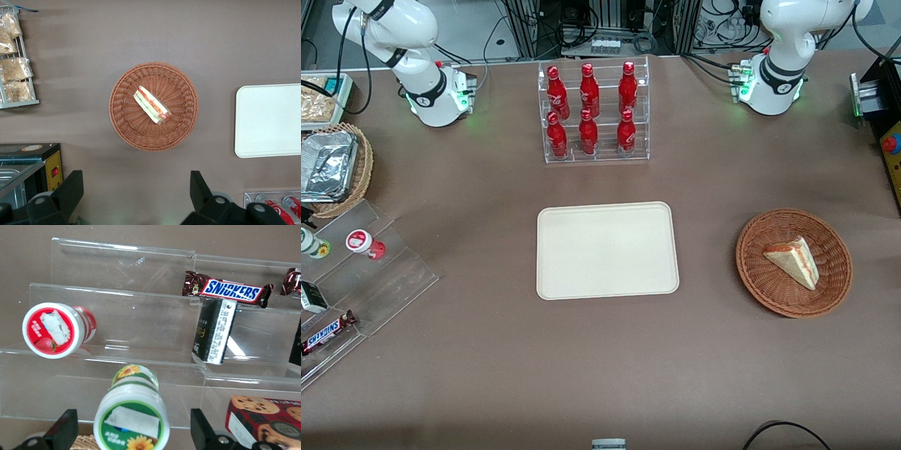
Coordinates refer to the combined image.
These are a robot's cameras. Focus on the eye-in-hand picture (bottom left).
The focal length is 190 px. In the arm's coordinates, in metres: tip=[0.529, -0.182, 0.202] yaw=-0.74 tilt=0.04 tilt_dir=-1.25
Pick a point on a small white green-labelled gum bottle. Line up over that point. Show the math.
Small white green-labelled gum bottle: pixel (131, 424)
Spot straight below the gripper: (134, 411)
Offset right in the picture ≈ -0.002 m
Offset up in the picture ≈ 0.002 m
Picture right, in the arm's axes = (cos(yaw), sin(yaw)) = (cos(-0.74), sin(-0.74)) = (0.738, -0.674)
Picture up, in the arm's axes = (-sin(yaw), cos(yaw)) = (0.674, 0.738)
Move = offset right · picture right + offset up · picture up = -0.002 · (0.738, -0.674) + 0.002 · (0.674, 0.738) = (0.000, 0.003) m
Target = tip + move = (0.529, -0.182) + (0.000, 0.003) = (0.529, -0.179) m
Length of the move = √(0.000² + 0.003²) = 0.003 m
Lined up before moving (within 0.02 m)? 0.003 < 0.02, so yes
